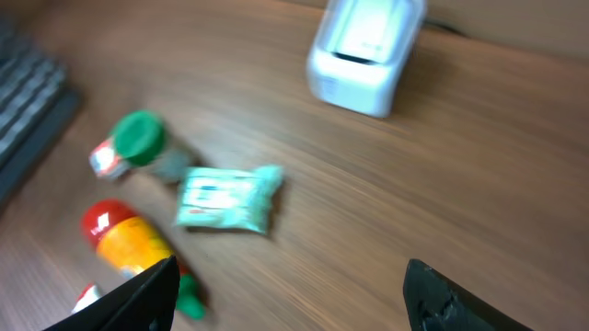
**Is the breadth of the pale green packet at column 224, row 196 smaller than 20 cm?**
yes

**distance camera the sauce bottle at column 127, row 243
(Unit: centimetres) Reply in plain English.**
It's 31.8 cm away.

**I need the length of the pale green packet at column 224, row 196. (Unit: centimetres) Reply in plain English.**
Somewhere around 11.4 cm.

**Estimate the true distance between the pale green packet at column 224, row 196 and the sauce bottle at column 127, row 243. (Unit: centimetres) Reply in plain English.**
Somewhere around 11.3 cm.

